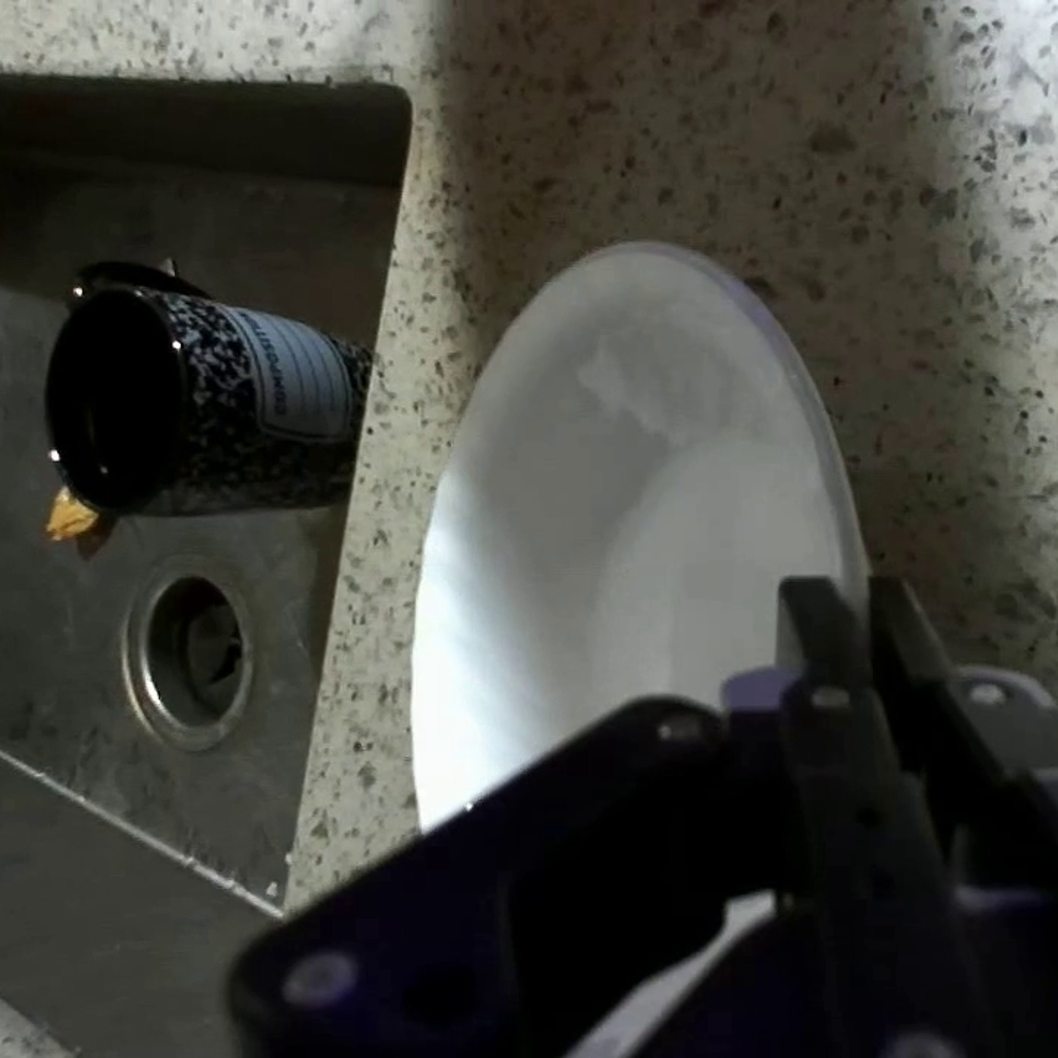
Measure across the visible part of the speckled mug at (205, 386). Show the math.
True span ≈ 8.1 cm
Opposite edges: (184, 514), (220, 303)
Apparent span = √((220 - 184)² + (514 - 303)²) = 214 px
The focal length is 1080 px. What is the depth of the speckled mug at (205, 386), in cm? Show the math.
Depth = focal length × true span / apparent span = 1080 × 8.1 / 214 = 40.9 cm
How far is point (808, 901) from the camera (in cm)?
8.7
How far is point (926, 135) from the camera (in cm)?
25.4
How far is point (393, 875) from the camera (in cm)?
9.6
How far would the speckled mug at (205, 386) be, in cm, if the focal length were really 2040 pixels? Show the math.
Depth = focal length × true span / apparent span = 2040 × 8.1 / 214 = 77.2 cm
